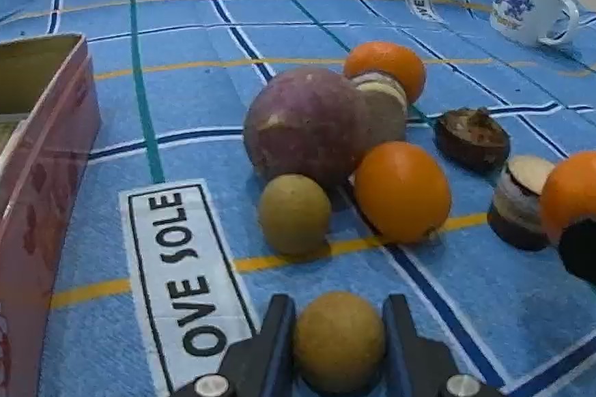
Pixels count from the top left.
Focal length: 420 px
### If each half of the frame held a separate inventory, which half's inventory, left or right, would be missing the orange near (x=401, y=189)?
left

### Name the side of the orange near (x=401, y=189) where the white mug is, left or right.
right

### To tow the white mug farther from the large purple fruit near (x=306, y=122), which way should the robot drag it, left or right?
right

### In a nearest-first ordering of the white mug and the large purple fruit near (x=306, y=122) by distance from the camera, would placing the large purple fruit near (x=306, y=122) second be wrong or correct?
wrong

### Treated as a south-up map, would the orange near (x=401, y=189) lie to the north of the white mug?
yes

